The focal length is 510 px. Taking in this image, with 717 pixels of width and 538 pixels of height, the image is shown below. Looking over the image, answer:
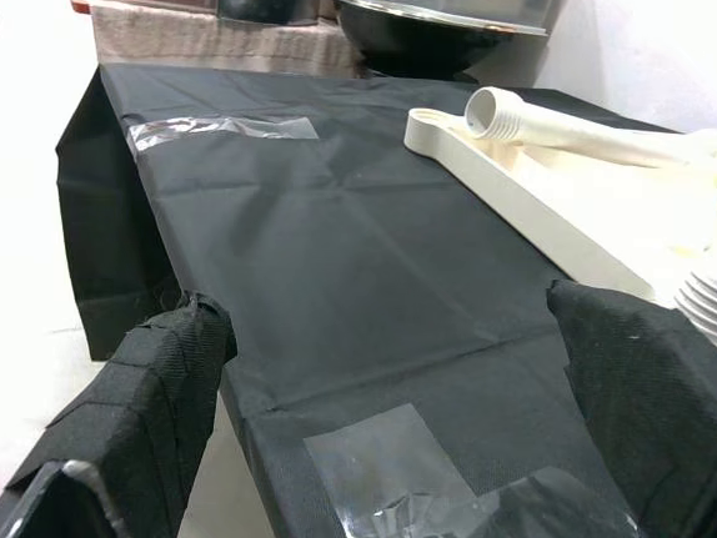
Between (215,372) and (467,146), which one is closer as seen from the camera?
(215,372)

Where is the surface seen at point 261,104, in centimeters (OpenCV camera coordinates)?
(-10.2, -17.6, 53.4)

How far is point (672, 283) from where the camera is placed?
0.975 ft

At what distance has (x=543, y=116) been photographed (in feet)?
1.55

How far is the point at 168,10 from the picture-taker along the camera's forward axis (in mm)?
953

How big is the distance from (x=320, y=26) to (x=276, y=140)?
785mm

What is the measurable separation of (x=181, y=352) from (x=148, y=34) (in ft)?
3.45

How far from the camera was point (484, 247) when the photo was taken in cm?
36.5

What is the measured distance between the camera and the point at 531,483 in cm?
20.1

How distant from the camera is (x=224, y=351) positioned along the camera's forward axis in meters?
0.10

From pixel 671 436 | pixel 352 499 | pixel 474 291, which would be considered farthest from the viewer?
pixel 474 291

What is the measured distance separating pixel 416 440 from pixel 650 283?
0.19 metres

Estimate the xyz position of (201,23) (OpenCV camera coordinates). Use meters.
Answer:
(-0.307, -0.485, 0.979)

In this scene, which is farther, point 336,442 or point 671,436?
point 336,442

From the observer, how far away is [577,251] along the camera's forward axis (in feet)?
1.16

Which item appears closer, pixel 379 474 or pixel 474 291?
pixel 379 474

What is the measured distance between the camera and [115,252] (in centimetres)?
73.2

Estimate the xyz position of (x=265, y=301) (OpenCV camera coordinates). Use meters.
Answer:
(-0.049, 0.017, 0.269)

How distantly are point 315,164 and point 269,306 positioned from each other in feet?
0.61

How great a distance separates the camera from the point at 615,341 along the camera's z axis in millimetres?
83

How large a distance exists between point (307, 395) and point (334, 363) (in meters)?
0.02

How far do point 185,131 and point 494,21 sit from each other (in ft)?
2.25

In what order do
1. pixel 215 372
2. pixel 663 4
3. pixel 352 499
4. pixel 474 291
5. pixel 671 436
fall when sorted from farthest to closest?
pixel 663 4, pixel 474 291, pixel 352 499, pixel 215 372, pixel 671 436
